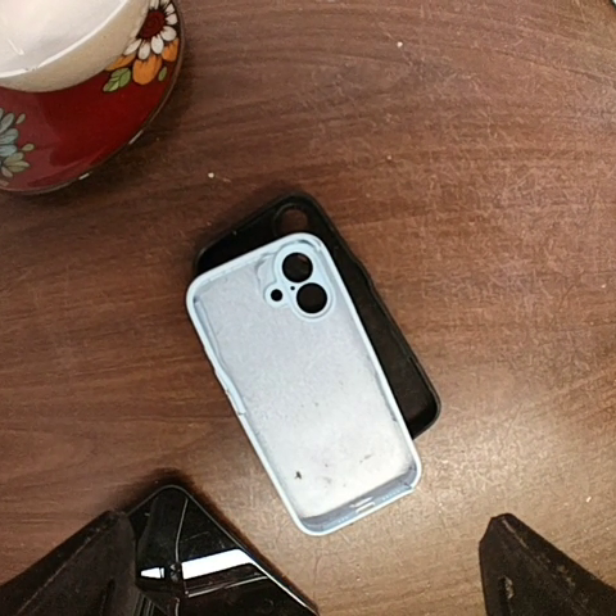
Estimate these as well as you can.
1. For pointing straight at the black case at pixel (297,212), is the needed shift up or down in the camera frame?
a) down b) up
b) up
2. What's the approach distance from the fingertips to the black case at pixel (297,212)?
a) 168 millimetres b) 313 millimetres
a) 168 millimetres
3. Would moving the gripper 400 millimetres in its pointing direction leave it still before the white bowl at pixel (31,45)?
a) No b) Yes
a) No
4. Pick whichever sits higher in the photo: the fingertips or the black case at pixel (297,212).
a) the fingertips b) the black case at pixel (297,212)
b) the black case at pixel (297,212)
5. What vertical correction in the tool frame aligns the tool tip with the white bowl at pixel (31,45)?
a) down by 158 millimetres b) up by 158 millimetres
b) up by 158 millimetres
